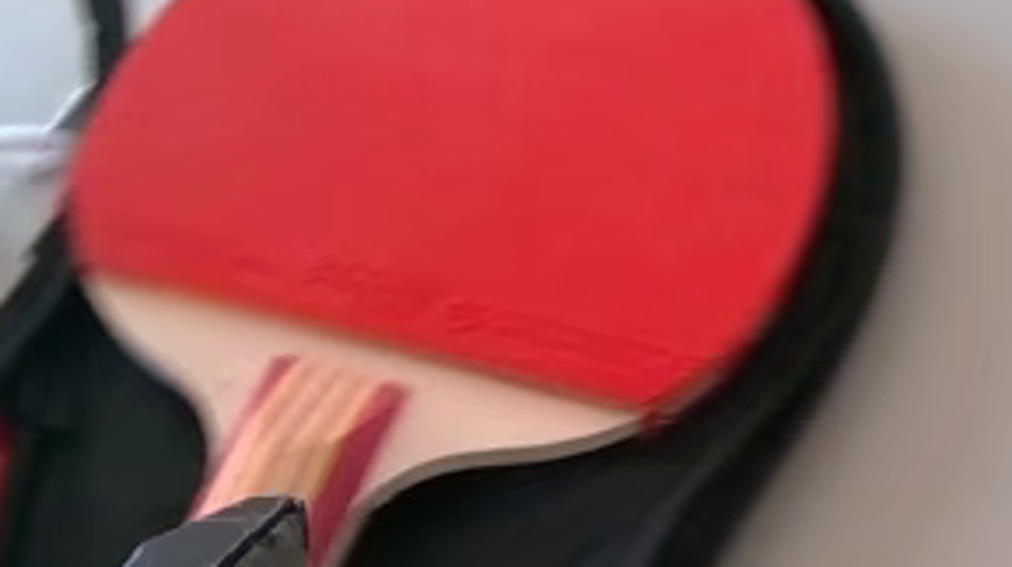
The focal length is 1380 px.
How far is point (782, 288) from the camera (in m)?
0.263
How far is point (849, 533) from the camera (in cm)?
24.0
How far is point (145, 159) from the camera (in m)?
0.293
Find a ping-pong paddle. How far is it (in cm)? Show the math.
Location: (446, 187)
Opposite edges: (109, 321), (813, 17)
Size in the image = sqrt((813 - 109)^2 + (321 - 17)^2) = 767 px
Actual size ≈ 16.2 cm
Distance = focal length * actual size / size in the image = 1380 * 16.2 / 767 = 29.1 cm
